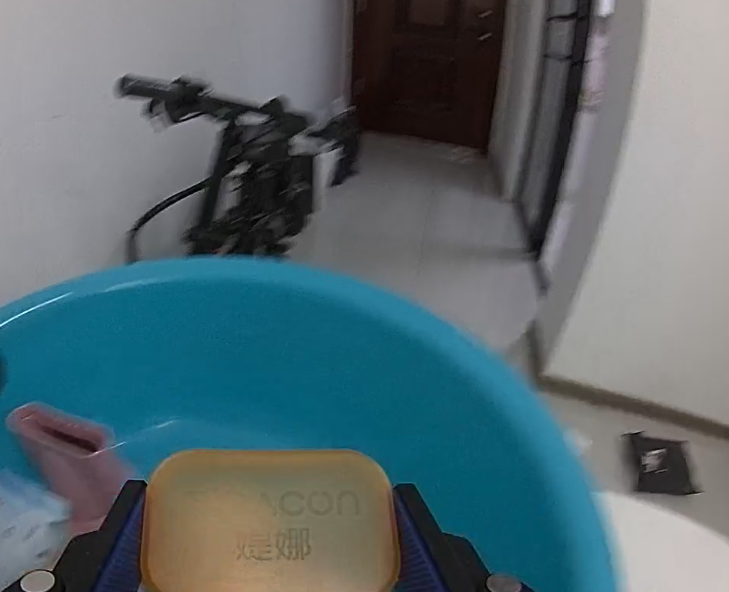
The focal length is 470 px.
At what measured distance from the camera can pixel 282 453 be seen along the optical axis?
108 millimetres

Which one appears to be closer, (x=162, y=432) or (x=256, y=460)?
(x=256, y=460)

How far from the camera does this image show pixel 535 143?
99.47 inches

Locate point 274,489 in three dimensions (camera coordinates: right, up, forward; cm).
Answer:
(-2.0, -4.4, 10.1)

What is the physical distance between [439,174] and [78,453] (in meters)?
3.259

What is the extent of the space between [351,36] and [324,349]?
12.312 ft

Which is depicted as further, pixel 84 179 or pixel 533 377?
pixel 533 377

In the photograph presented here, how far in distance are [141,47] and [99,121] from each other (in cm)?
27.0

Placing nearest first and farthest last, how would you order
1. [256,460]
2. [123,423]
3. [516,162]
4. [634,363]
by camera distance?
[256,460] → [123,423] → [634,363] → [516,162]

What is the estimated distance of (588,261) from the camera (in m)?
1.251

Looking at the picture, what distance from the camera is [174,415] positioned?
0.909 feet

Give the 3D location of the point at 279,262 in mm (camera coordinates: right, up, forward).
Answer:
(-50, 20, 278)

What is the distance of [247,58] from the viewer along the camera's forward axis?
1721 mm

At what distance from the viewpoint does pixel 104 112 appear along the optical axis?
3.198ft

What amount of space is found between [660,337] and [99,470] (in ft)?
5.133

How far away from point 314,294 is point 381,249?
1.897 meters

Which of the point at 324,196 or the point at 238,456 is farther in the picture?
the point at 324,196

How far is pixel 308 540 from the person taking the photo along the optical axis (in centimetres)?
9.4

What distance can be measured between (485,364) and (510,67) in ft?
11.578

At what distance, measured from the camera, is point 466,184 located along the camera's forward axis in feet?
10.162

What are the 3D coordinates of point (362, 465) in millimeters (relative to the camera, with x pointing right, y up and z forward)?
(0, -41, 109)

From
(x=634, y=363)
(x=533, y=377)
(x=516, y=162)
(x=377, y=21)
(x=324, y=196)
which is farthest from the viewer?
(x=377, y=21)

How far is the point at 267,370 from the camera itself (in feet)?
0.904
